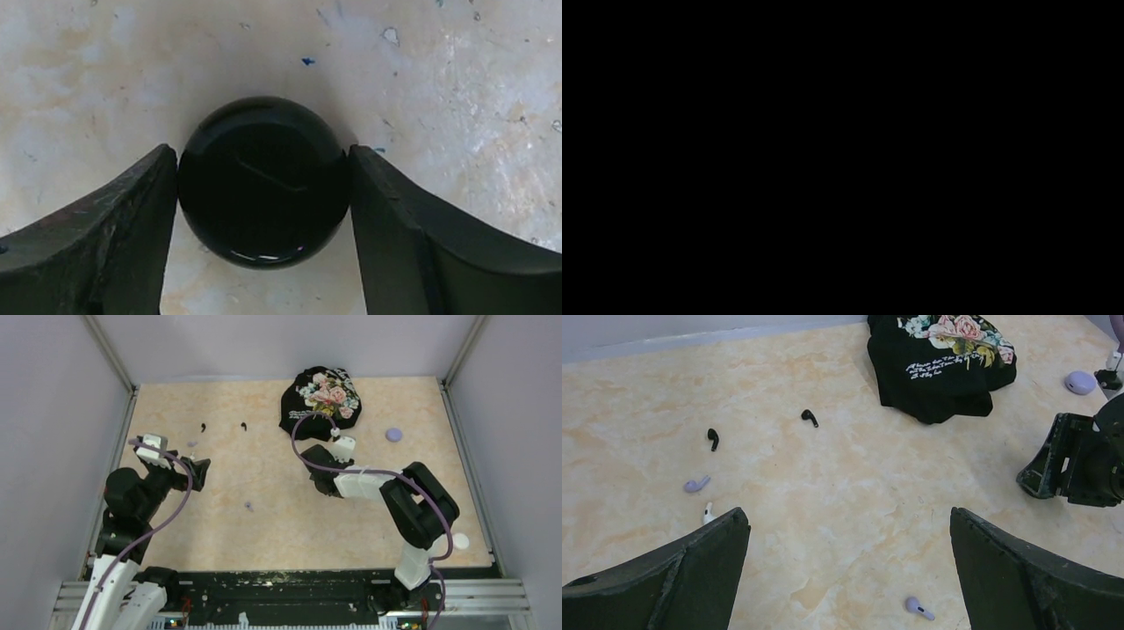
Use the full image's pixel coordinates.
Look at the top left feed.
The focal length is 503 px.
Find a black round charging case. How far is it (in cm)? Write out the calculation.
Location: (263, 181)
Endpoints: (264, 97), (264, 268)
Size in pixels = 268 − 97 = 171 px
Physical size ≈ 4.8 cm
Depth = focal length × physical size / size in pixels = 503 × 4.8 / 171 = 14.1 cm
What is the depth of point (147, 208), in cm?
11.4
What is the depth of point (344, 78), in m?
0.151
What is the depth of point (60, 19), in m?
0.157
